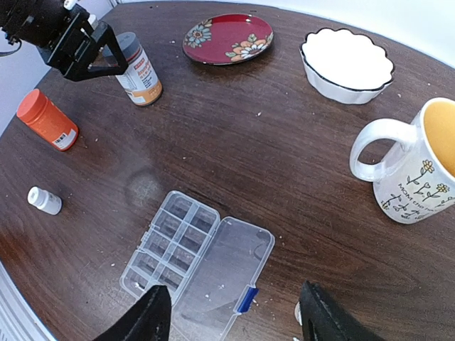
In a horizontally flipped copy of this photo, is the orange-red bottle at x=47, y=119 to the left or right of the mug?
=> right
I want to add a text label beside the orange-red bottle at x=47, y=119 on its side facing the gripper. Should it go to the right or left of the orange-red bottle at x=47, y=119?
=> right
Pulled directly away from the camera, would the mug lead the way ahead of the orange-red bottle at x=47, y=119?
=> no
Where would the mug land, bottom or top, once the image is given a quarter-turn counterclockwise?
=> top
